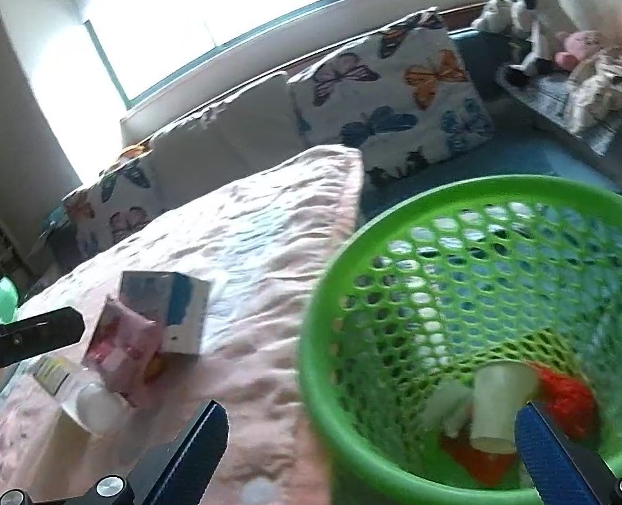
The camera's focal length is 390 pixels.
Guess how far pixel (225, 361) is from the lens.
Around 28.7 cm.

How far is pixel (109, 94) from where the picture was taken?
Around 204.2 cm.

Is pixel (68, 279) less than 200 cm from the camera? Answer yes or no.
Yes.

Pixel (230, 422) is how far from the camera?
Around 23.3 cm.

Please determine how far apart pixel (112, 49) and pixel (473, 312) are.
Around 253.5 cm.

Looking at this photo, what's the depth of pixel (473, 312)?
Around 36.5 cm.

